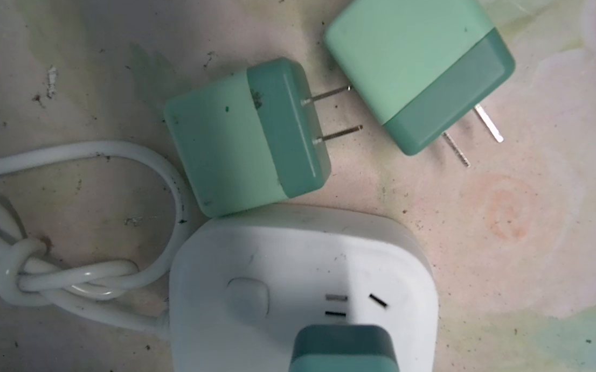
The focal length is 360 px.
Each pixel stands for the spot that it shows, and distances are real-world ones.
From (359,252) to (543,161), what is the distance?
0.078 metres

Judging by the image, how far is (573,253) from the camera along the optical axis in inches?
5.18

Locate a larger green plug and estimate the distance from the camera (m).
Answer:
(415,44), 0.104 m

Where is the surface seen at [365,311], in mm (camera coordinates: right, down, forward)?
(24, 41, 122)

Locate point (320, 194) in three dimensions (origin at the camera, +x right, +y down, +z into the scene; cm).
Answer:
(1.0, 0.4, 14.6)

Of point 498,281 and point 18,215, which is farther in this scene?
point 18,215

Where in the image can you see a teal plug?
(335, 362)

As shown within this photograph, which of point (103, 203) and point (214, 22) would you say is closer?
point (214, 22)

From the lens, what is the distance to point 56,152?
0.524 feet

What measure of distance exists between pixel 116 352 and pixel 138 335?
0.016 metres

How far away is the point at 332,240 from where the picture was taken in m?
0.119

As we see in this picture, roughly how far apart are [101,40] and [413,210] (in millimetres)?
133

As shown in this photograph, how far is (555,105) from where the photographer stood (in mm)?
122

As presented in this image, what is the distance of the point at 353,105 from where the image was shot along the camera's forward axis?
13.6cm

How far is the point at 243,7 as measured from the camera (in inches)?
5.35

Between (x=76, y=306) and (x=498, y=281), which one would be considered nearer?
(x=498, y=281)

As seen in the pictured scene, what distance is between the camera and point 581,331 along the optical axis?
13.7 cm

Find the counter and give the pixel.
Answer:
[538, 250]

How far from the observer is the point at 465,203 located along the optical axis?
5.33 inches

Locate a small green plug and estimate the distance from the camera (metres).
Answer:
(246, 139), 0.120 metres

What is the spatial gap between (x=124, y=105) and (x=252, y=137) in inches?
2.51

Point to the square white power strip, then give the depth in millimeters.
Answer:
[262, 260], 125 millimeters
